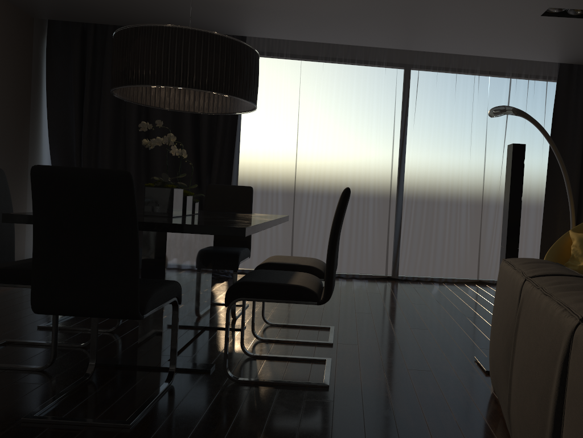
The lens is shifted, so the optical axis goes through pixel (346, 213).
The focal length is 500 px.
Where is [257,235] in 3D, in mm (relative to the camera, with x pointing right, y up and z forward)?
(-1002, -239, 5641)

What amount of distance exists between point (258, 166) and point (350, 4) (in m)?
2.15

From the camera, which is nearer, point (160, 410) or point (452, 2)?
point (160, 410)

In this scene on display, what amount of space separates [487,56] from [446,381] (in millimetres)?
3836

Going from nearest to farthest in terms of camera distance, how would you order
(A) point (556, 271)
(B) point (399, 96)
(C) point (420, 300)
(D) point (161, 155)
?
(A) point (556, 271) < (C) point (420, 300) < (D) point (161, 155) < (B) point (399, 96)

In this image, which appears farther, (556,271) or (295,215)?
(295,215)

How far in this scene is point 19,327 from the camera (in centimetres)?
308

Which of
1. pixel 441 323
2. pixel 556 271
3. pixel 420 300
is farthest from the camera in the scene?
pixel 420 300

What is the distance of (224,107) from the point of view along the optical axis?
3058 millimetres

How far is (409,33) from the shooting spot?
186 inches

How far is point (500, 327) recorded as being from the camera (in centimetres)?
214

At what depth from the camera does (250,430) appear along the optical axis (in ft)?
6.31

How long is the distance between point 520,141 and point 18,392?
5.30 meters

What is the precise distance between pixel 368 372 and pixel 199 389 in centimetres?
87

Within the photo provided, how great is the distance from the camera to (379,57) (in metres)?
5.67

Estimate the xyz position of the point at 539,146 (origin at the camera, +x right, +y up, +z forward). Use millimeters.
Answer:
(2265, 794, 5881)

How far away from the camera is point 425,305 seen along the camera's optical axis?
448 cm

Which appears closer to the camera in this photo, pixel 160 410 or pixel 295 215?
pixel 160 410

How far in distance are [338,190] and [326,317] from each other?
2.17 meters

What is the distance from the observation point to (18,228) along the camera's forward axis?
4860 millimetres

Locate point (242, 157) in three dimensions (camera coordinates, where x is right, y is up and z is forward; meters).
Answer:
(-1.16, 0.63, 5.59)

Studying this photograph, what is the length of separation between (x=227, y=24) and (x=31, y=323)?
3.10m

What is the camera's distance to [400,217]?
575 centimetres
